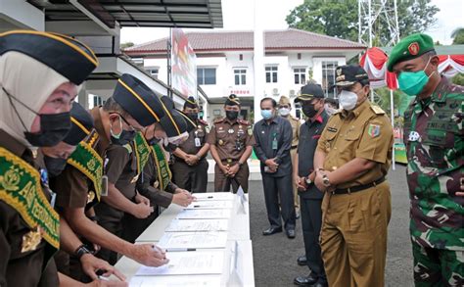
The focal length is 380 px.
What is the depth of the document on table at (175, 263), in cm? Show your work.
Opposite edges: (139, 267), (223, 265)
Real size ~ 33.6 cm
Size in the image = sqrt((223 - 139)**2 + (267 - 265)**2) = 84 px
Distance from the camera = focal length * real size / size in the image = 380 * 33.6 / 84 = 152.0 cm
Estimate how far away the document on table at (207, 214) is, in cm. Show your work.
Opposite edges: (178, 214), (231, 214)
Real size ~ 33.9 cm
Size in the image = 231 - 178 = 53 px
Distance from the camera = focal length * real size / size in the image = 380 * 33.9 / 53 = 243.1 cm
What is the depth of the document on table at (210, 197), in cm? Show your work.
Opposite edges: (193, 195), (233, 194)
Real size ~ 33.7 cm
Size in the image = sqrt((233 - 193)**2 + (195 - 194)**2) = 40 px
Distance from the camera = focal length * real size / size in the image = 380 * 33.7 / 40 = 320.2 cm
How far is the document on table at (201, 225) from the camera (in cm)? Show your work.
Opposite edges: (169, 225), (228, 224)
Real size ~ 33.4 cm
Size in the image = sqrt((228 - 169)**2 + (225 - 224)**2) = 59 px
Distance from the camera = focal length * real size / size in the image = 380 * 33.4 / 59 = 215.1 cm
